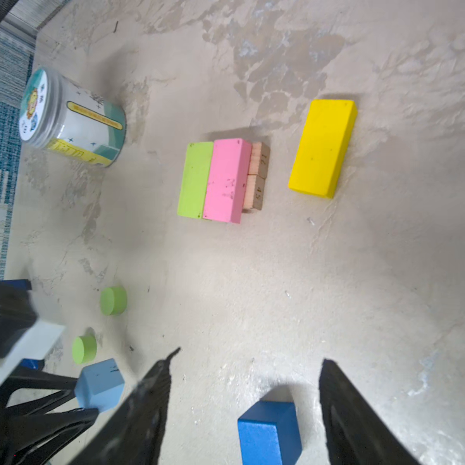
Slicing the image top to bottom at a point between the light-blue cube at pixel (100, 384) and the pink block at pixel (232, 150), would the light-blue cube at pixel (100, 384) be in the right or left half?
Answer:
left
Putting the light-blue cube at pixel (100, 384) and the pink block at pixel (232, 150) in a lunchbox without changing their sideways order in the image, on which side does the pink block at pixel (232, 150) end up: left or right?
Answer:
right
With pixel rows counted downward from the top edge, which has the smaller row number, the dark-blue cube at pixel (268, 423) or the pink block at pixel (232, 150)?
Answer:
the pink block
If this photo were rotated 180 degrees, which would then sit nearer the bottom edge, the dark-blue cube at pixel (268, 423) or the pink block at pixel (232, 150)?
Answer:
the pink block
